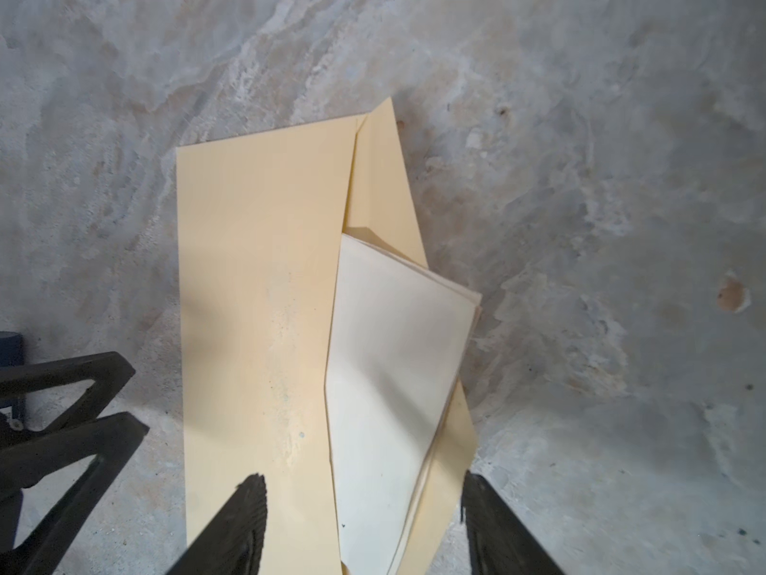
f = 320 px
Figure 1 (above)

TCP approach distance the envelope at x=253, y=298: 8.5 cm
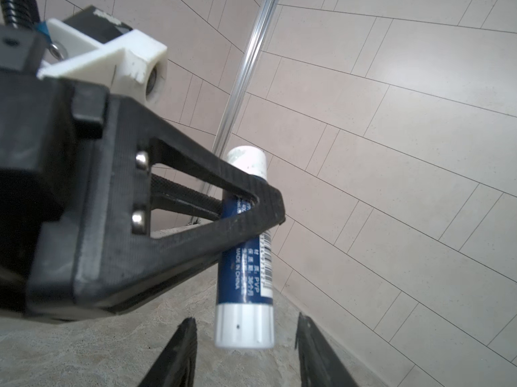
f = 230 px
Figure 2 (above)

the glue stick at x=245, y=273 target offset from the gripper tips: right: 0.1 cm, up: 2.0 cm, forward: 1.0 cm
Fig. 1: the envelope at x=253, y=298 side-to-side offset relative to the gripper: left: 5.3 cm
